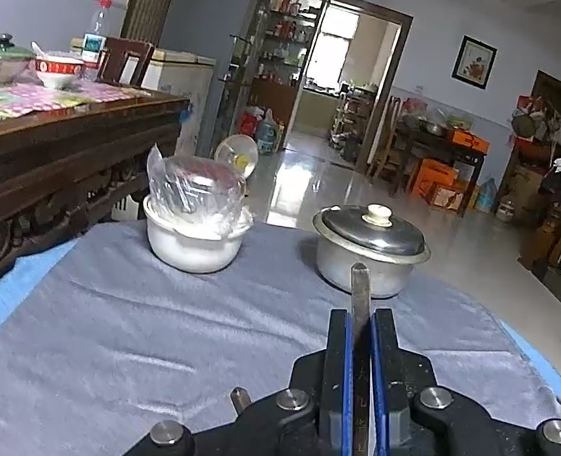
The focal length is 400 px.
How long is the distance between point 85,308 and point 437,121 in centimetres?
469.2

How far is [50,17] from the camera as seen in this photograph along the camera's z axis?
4.926ft

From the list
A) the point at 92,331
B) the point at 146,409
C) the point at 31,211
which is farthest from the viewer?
the point at 31,211

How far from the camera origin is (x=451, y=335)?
23.90 inches

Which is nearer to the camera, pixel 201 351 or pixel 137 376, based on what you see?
pixel 137 376

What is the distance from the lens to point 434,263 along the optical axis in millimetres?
2567

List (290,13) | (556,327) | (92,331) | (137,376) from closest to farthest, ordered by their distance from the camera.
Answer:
1. (137,376)
2. (92,331)
3. (556,327)
4. (290,13)

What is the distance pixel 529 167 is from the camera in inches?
173.03

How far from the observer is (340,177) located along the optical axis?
13.916 ft

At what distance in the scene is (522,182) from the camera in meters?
4.362

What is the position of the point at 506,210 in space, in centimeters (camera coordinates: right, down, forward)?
(279.1, -21.1, 441.0)

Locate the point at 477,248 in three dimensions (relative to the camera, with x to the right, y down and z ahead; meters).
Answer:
(1.646, 0.185, 3.073)

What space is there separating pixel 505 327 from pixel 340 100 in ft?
15.209

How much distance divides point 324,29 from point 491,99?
230.4cm

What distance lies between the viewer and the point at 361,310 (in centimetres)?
11.6

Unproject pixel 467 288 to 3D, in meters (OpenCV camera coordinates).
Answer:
(1.151, 0.389, 2.280)

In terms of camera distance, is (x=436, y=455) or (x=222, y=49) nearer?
(x=436, y=455)

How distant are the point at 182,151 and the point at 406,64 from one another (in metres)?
3.198

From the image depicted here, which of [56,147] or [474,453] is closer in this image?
[474,453]

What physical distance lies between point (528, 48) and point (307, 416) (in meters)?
5.544

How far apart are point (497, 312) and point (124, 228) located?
2111 mm

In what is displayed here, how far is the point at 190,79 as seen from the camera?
2167 mm

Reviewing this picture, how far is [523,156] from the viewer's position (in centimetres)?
448.5
